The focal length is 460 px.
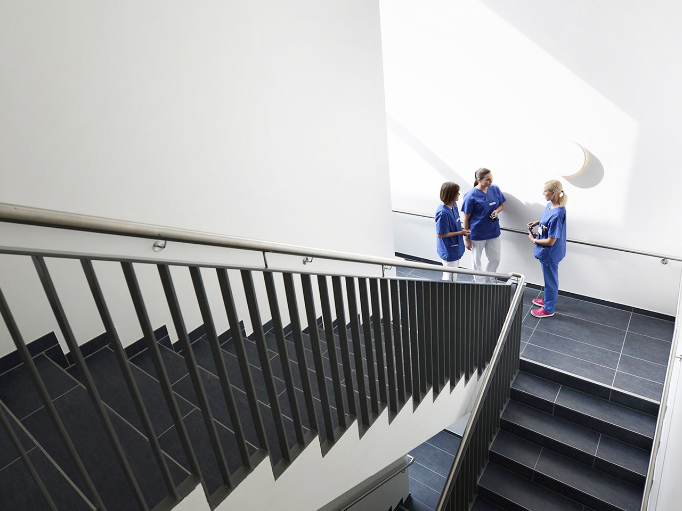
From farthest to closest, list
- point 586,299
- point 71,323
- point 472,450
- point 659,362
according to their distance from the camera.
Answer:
point 586,299 > point 659,362 > point 472,450 > point 71,323

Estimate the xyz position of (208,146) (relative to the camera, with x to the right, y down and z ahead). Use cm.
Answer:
(-90, -75, 326)

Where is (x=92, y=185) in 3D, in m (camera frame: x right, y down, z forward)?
(-1.43, -0.41, 2.81)

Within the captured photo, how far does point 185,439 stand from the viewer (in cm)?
174

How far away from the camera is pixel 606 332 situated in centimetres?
559

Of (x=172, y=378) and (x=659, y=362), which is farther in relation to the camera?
(x=659, y=362)

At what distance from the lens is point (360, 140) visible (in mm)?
4385

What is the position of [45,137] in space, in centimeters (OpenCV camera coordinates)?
(-156, -63, 259)

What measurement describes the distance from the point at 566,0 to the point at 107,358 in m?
5.28

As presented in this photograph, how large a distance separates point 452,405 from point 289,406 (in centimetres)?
207

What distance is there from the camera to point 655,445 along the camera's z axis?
3311 mm

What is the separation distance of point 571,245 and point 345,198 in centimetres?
346

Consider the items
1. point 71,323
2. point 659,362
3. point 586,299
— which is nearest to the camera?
point 71,323

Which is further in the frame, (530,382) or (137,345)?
(530,382)

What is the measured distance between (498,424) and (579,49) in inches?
167

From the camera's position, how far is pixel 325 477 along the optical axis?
8.25 feet

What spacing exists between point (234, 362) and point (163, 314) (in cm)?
74

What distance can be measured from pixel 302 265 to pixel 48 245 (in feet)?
6.62

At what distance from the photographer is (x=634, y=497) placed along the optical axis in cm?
429

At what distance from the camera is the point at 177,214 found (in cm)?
321

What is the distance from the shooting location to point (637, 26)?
4385 mm

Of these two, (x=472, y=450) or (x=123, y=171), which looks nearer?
(x=123, y=171)

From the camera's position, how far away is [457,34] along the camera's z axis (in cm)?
553
